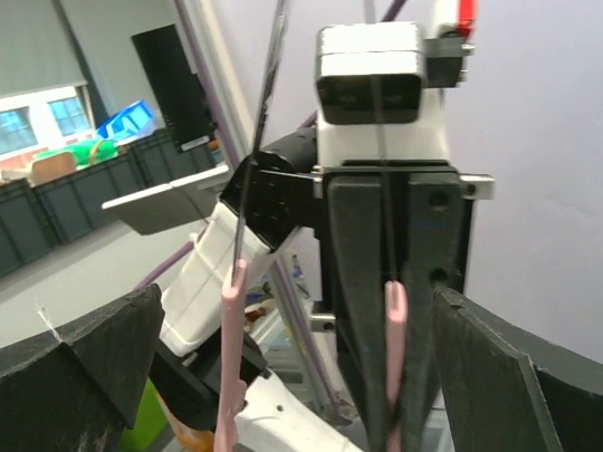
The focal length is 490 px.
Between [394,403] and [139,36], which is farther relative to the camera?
[139,36]

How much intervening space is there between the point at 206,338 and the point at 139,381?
0.314 m

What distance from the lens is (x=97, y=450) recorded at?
0.106 meters

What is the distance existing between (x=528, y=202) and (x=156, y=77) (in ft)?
2.057

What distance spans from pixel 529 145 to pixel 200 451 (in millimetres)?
712

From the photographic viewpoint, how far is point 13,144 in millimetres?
2538

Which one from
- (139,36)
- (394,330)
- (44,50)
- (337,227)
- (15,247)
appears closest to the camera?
(394,330)

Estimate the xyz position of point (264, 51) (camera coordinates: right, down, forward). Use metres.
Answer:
(-0.049, -0.231, 0.652)

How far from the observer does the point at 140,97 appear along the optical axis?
3162mm

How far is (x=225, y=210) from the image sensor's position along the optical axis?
0.358 m

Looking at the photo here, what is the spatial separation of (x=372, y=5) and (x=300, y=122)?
0.176 metres

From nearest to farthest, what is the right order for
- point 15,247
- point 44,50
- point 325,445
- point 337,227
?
point 337,227, point 325,445, point 15,247, point 44,50

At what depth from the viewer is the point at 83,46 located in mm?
2883

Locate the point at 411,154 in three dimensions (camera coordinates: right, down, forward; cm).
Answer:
(5.0, -3.2, 21.7)

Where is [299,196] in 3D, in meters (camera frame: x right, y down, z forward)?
(-0.001, -0.018, 0.308)

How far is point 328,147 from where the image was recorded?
222 mm

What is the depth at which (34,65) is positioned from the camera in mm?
2650

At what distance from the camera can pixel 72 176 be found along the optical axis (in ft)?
7.603

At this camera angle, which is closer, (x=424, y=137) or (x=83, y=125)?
(x=424, y=137)

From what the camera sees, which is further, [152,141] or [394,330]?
[152,141]

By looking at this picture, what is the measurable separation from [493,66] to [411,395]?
468 mm

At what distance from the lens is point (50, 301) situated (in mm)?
2186

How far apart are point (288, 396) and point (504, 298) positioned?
1.107 ft
